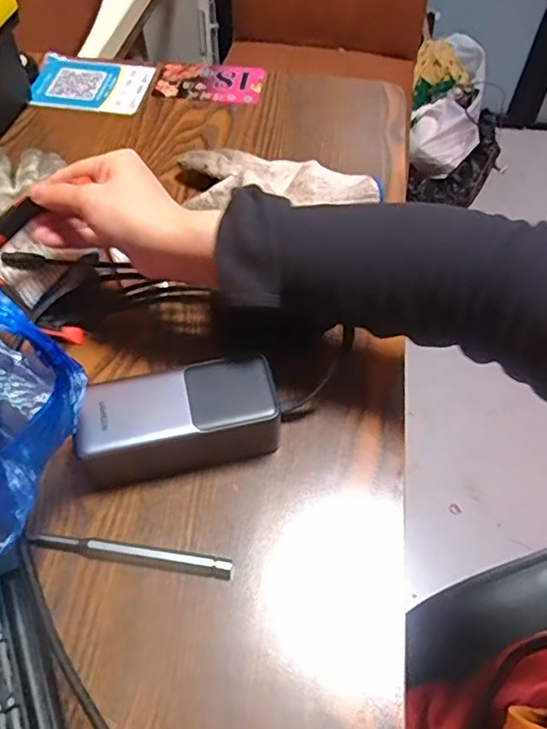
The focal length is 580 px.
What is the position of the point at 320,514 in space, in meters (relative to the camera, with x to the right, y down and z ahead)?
(0.091, 0.286, 1.104)

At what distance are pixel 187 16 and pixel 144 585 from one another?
1.127 m

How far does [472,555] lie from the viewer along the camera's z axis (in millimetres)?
1062

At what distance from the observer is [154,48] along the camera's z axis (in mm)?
1175

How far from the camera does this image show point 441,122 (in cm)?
140.3

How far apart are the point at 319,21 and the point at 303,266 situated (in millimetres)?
1000

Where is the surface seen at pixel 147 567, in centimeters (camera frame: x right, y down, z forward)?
(-7.8, 12.5, 35.7)

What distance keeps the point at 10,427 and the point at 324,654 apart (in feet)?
2.818

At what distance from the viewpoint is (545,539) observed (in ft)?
3.420

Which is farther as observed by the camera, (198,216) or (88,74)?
(88,74)

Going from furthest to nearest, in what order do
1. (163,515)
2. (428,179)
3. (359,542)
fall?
(428,179) → (359,542) → (163,515)

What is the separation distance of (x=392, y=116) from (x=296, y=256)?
35.7cm

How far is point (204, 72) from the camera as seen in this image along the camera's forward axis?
656 millimetres

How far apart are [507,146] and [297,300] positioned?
146.4 centimetres

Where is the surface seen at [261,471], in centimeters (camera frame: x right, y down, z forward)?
(-0.8, 7.3, 39.3)

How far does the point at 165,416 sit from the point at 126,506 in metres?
0.070

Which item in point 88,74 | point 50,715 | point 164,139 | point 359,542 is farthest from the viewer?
point 359,542

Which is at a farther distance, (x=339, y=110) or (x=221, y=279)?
(x=339, y=110)

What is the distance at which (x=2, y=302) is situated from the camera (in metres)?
0.255

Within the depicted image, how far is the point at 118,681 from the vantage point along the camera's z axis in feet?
1.069

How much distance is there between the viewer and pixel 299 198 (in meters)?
0.493

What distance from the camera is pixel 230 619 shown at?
341 millimetres

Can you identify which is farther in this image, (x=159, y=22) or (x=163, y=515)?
(x=159, y=22)
